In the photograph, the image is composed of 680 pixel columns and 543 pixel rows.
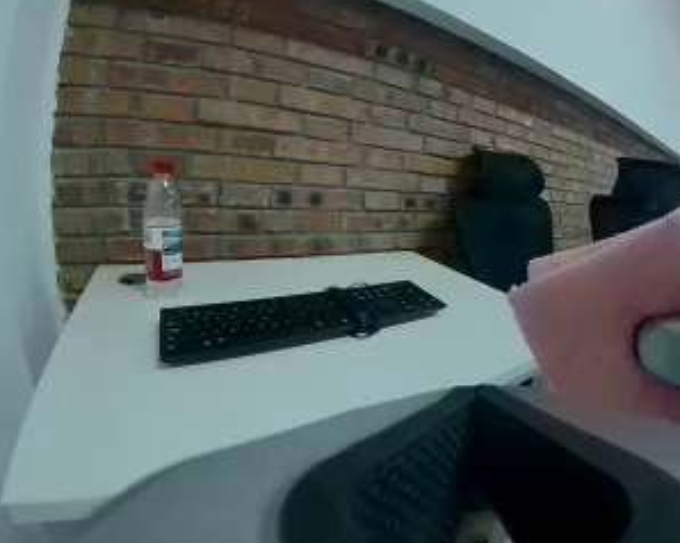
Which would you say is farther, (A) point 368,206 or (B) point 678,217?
(A) point 368,206

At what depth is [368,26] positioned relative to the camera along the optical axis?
787mm

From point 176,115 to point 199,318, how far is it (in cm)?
46.9

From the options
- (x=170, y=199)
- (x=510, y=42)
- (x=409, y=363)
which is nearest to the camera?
(x=409, y=363)

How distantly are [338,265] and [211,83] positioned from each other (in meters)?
0.511

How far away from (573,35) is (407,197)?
2.962 ft

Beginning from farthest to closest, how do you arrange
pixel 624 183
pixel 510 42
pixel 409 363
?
1. pixel 624 183
2. pixel 510 42
3. pixel 409 363

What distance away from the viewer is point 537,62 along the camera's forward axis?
34.07 inches

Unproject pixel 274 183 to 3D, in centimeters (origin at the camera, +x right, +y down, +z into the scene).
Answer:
(-16.2, -20.7, 84.7)

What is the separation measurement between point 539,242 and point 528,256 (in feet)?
0.306

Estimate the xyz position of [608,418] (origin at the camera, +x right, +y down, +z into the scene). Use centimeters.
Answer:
(6.6, 4.2, 7.0)

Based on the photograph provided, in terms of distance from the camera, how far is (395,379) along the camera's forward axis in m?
0.442

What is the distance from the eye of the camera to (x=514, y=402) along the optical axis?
0.293 feet

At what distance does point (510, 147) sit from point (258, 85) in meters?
0.883

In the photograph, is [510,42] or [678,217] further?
[510,42]

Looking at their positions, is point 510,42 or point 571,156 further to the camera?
point 571,156

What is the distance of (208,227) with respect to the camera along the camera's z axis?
82.1cm

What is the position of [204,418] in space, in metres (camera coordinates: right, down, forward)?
(-0.148, 0.154, 0.372)

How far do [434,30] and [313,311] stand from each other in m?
0.875

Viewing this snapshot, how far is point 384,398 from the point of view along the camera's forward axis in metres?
0.407

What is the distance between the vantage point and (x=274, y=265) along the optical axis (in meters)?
0.847

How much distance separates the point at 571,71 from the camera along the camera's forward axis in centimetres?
92.3

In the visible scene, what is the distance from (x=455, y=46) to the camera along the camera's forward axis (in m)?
0.890
